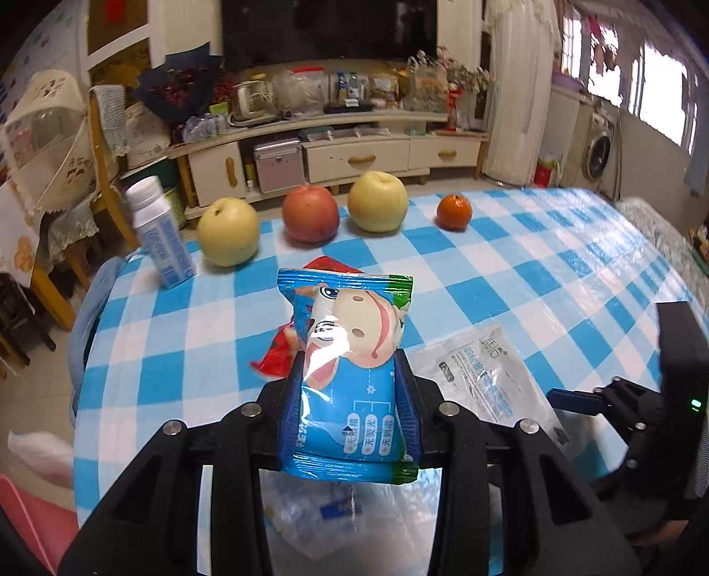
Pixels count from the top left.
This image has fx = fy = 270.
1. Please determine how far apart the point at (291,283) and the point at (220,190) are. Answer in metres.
1.236 m
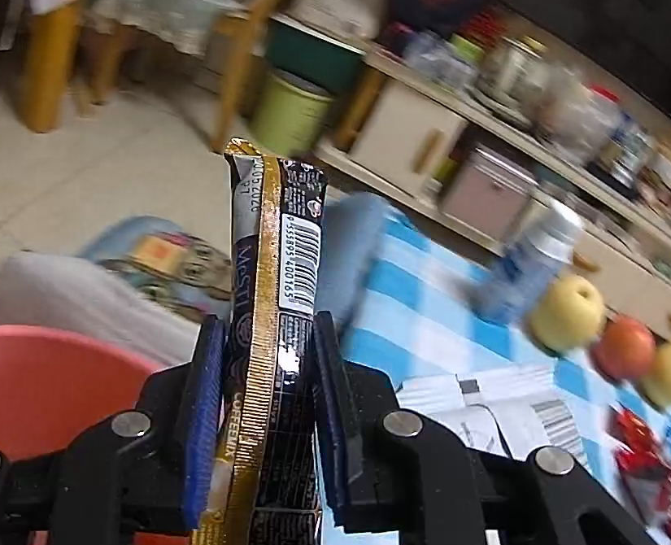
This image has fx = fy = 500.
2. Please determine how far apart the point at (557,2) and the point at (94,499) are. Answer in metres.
1.738 m
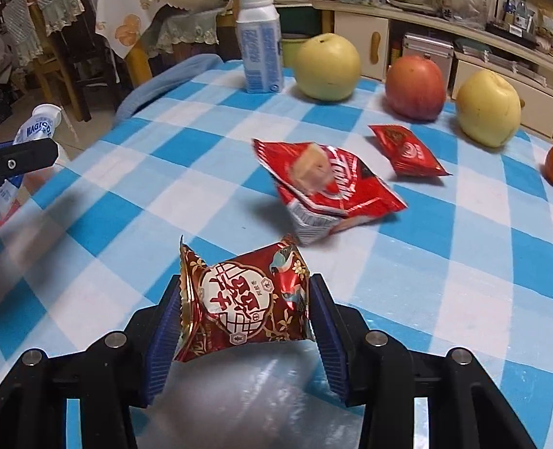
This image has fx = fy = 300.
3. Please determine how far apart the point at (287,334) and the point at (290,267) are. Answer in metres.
0.027 m
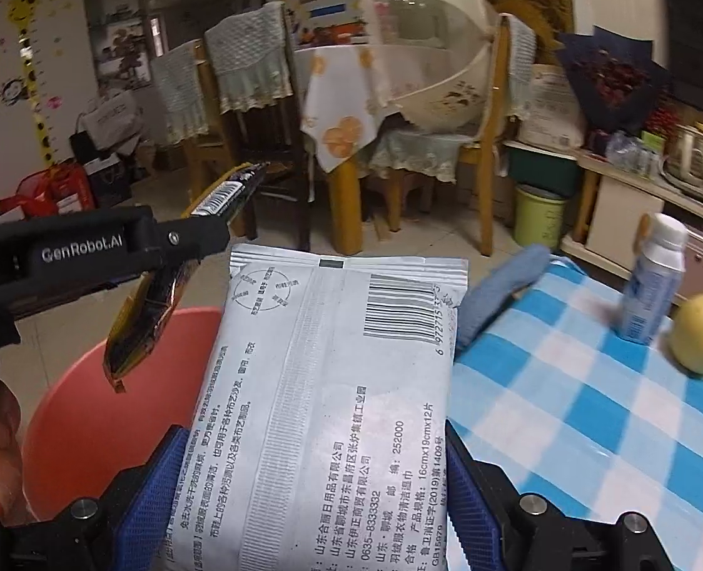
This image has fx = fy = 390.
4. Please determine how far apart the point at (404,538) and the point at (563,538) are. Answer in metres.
0.044 m
